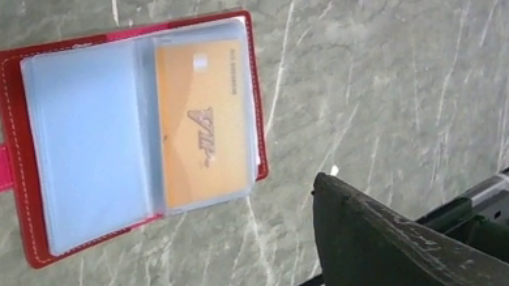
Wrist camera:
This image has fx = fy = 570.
[request] how long is the thing, the tan-orange credit card
[reply] 8.6 cm
[request] Depth check: which is nearer the camera, the tan-orange credit card or the red card holder?
[reply] the red card holder
